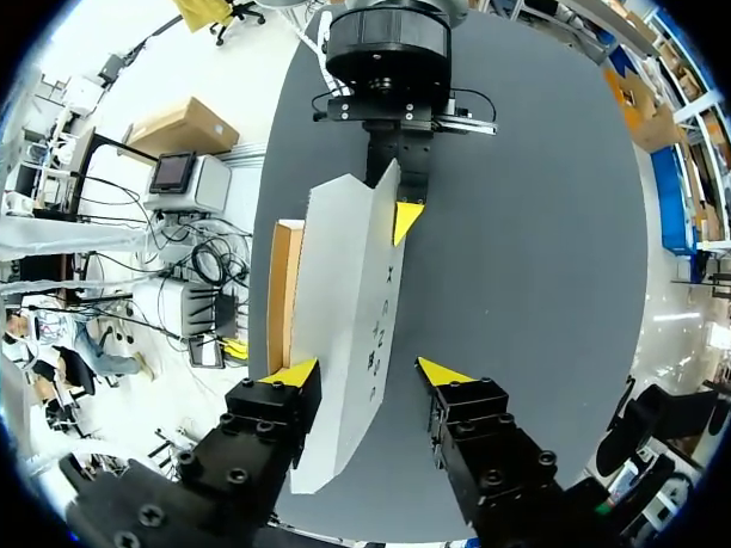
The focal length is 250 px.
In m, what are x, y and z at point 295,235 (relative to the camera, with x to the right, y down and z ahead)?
(-0.088, -0.048, 0.307)

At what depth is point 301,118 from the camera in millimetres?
304

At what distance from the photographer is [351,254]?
13.7cm

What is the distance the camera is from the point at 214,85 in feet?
3.754

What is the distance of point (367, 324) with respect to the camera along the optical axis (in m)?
0.172

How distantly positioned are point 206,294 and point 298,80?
39.00 inches

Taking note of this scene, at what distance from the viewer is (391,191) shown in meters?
0.163

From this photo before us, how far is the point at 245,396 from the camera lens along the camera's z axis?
7.5cm

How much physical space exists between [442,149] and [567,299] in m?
0.275

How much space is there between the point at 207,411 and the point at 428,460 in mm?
1529

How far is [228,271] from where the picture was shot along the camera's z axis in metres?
1.001

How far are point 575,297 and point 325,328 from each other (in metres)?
0.355

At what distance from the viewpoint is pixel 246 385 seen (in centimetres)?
8.2

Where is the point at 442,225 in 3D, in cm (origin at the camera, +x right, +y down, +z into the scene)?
(9.3, -5.9, 29.2)

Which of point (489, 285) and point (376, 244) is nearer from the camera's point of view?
point (376, 244)

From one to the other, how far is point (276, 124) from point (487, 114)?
1.017 ft

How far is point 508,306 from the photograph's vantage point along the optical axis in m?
0.285

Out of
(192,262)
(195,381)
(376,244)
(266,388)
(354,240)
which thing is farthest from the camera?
(195,381)

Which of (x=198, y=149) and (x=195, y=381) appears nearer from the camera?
(x=198, y=149)

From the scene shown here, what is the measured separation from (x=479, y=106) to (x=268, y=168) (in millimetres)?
318

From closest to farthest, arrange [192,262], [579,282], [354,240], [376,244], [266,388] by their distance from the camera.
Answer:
[266,388] → [354,240] → [376,244] → [579,282] → [192,262]

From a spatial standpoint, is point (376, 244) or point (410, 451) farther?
point (410, 451)

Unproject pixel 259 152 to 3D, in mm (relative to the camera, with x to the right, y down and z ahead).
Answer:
(-524, -601, 1063)
